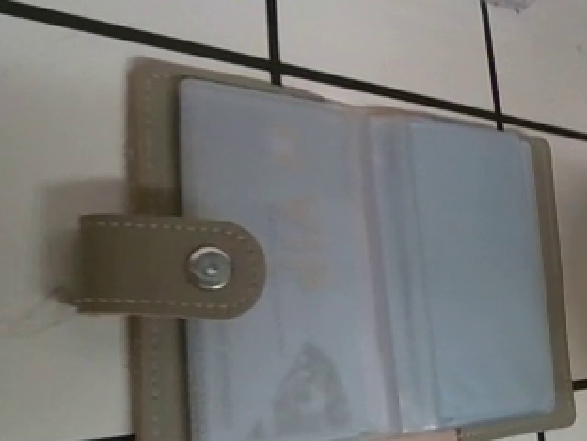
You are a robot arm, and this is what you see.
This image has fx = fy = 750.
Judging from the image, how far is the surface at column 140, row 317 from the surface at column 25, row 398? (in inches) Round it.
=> They're about 1 in apart.
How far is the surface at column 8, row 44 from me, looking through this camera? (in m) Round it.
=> 0.17 m.
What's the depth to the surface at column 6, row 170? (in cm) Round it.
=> I'd estimate 17 cm.
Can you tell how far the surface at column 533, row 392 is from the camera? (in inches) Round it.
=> I'd estimate 9 in.
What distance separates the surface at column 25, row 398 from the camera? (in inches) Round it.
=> Looks like 6 in.
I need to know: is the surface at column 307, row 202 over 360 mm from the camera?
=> no
